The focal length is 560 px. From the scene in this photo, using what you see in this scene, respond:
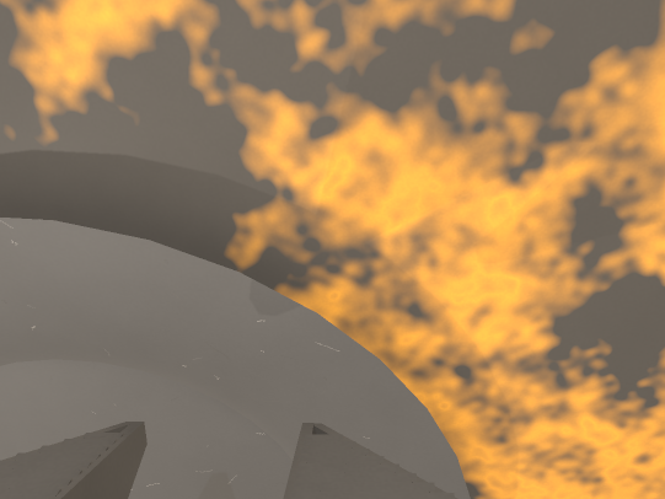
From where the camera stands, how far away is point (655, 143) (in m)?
0.12

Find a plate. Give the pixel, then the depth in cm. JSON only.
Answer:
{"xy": [160, 361], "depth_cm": 16.1}

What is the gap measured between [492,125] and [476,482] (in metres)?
0.13

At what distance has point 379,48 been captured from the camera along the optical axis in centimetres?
11.9

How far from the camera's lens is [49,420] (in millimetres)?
181

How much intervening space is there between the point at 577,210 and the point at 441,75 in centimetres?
4.8

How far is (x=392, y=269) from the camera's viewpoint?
147mm

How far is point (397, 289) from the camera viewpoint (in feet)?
0.49

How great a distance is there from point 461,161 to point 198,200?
0.215 ft

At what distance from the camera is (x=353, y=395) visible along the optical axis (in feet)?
0.51

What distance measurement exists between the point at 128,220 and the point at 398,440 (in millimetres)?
98

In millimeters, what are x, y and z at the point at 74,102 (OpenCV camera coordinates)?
(-60, -34, 129)

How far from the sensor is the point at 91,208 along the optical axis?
0.14 metres

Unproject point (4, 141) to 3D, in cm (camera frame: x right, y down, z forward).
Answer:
(-7.9, -2.6, 13.6)

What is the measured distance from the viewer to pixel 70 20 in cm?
12.0
